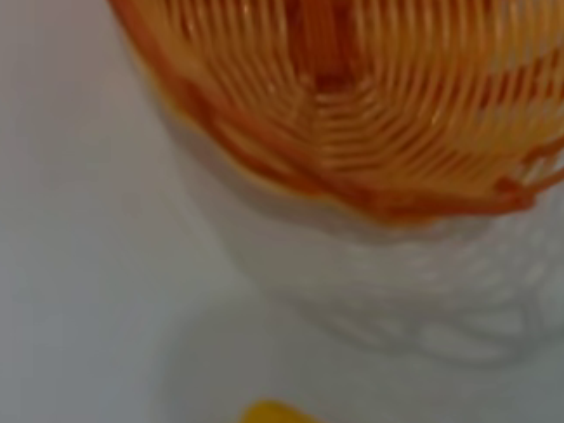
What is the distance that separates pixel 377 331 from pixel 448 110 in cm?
5.5

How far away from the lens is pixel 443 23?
10.08 inches

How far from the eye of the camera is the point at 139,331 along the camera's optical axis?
8.58 inches

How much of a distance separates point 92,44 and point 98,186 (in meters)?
0.037

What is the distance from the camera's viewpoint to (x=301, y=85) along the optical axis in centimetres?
24.4

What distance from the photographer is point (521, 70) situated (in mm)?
247

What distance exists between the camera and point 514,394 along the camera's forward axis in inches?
9.04

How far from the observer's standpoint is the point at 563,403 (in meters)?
0.231

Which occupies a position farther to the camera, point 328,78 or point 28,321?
point 328,78

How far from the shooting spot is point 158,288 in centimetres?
22.3

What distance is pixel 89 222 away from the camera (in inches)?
8.91

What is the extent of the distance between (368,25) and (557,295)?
0.254 feet

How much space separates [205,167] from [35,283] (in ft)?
0.155

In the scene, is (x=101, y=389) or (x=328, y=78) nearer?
(x=101, y=389)

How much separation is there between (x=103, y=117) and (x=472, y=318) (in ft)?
0.310

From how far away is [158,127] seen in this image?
0.240m

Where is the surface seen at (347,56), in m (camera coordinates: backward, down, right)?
(-0.251, -0.036, 0.015)

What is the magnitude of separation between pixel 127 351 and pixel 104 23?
8.1 centimetres

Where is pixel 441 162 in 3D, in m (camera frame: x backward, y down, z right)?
(-0.235, -0.011, 0.035)

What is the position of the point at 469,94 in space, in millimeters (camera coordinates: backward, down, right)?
(-247, -27, 43)
